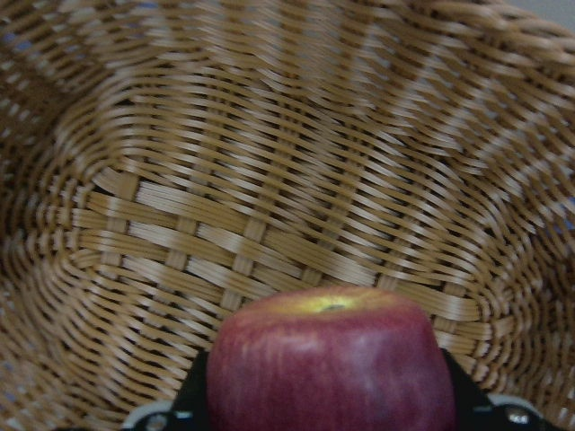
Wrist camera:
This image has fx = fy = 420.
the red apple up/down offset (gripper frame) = up 2.4 cm
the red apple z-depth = 11.2 cm
